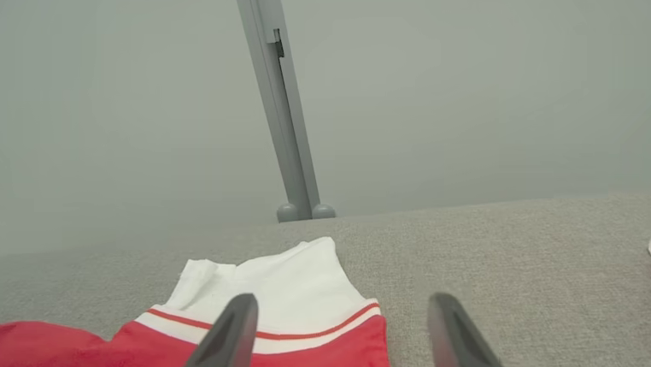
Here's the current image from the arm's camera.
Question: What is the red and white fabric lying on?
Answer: It is lying on a grey textured surface.

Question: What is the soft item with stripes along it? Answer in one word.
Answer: Cloth

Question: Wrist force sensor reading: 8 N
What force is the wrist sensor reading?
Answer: The wrist force sensor reads 8 N.

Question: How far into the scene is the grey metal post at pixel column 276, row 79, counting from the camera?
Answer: The depth is 0.668 m.

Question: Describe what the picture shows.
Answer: A red and white piece of fabric lies on a grey textured surface in front of a plain pale wall or panel with grey metal posts, with two gripper fingertips at the bottom edge.

